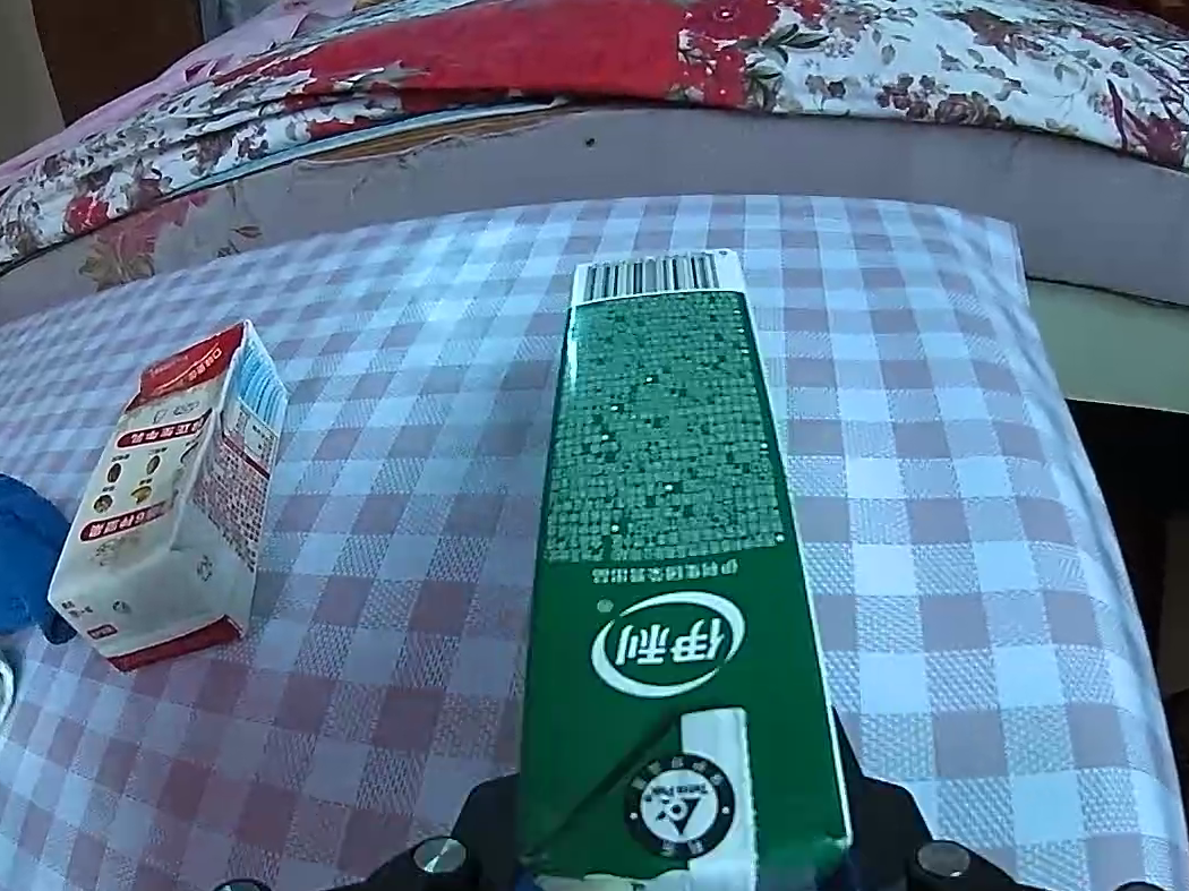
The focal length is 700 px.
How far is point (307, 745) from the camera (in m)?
0.134
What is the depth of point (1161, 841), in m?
0.109
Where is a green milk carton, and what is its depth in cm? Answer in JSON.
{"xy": [668, 533], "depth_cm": 9.8}
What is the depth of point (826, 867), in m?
0.078
